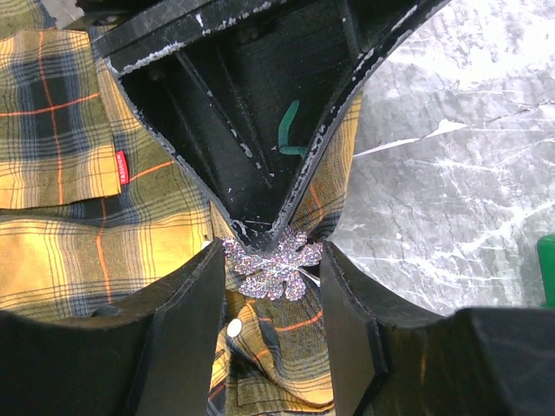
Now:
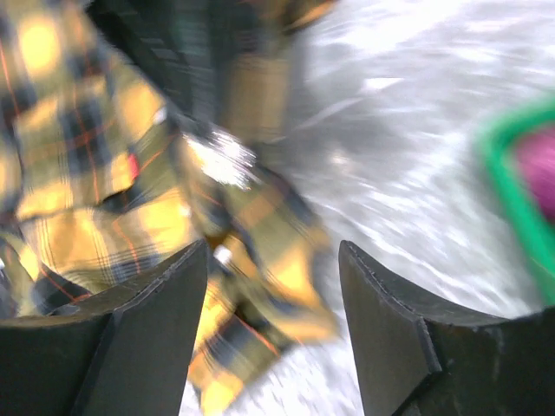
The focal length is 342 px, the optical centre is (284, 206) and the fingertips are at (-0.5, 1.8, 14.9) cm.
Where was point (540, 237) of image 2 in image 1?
out of view
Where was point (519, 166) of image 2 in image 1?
out of view
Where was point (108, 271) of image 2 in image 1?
[66, 306]
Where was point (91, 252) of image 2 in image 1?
[44, 278]
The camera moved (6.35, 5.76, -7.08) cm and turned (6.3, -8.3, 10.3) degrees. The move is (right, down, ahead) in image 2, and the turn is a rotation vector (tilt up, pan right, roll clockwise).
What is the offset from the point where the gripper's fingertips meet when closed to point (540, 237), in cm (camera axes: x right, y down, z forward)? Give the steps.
In image 1: out of view, so can't triangulate
Estimated depth ≈ 23.3 cm
Right of the camera ≈ 17.7 cm
Down from the camera ≈ 2.1 cm
From the fingertips = (right, down, depth) - fingertips = (17.7, 2.1, 23.3) - (-0.5, 1.8, 14.9) = (18.2, 0.3, 8.4) cm
Is that point where the fingertips would close? no
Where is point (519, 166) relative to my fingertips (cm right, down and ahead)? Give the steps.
In image 1: out of view, so can't triangulate
Estimated depth ≈ 24.5 cm
Right of the camera ≈ 17.1 cm
Down from the camera ≈ -2.8 cm
From the fingertips = (right, down, depth) - fingertips = (17.1, -2.8, 24.5) - (-0.5, 1.8, 14.9) = (17.6, -4.6, 9.6) cm
Is that point where the fingertips would close? no
